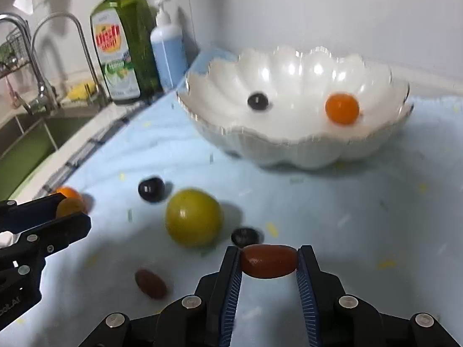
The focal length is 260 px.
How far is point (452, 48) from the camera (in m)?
0.312
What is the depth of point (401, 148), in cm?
28.7
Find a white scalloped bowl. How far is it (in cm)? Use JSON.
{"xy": [299, 147], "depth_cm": 20.3}
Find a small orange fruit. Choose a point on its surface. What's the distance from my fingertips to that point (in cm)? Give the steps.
Where the fingertips would meet: pixel (271, 255), depth ≈ 12.9 cm
Small orange fruit: pixel (343, 109), depth ≈ 30.1 cm
Forward = object depth - fingertip depth = 30.1 - 12.9 = 17.2 cm
Right of the fingertips ≈ 9.0 cm
Down from the fingertips ≈ -12.9 cm
Distance = √(forward² + right² + down²) = √(17.2² + 9.0² + (-12.9)²) = 23.3 cm
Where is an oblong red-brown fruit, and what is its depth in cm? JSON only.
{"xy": [268, 260], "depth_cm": 11.4}
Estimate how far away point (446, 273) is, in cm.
16.7
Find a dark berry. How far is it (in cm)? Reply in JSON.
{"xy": [258, 101], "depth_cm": 33.9}
